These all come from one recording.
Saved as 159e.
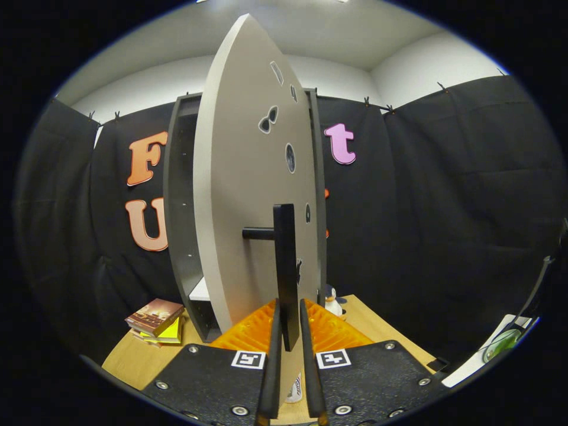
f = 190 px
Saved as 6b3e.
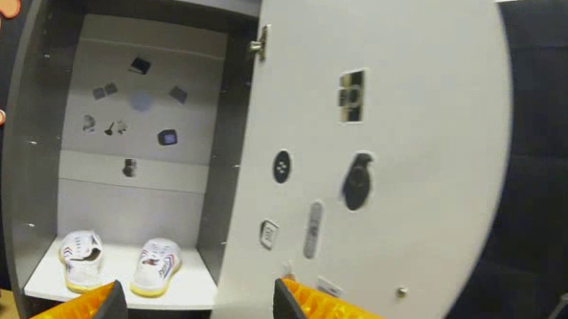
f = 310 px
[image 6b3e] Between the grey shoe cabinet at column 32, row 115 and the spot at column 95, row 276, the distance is 12.4 in.
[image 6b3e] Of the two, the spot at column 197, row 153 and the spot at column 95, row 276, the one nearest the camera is the spot at column 95, row 276.
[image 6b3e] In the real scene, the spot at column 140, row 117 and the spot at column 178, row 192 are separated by 8.8 in, point to point.
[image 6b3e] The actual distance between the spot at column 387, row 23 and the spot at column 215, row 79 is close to 22.1 in.
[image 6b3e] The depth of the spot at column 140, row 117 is 25.8 in.
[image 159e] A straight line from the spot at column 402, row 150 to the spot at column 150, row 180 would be 52.7 in long.
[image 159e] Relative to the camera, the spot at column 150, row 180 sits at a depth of 28.5 in.
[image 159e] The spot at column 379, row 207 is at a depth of 37.1 in.
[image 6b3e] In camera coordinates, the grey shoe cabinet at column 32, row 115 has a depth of 14.3 in.
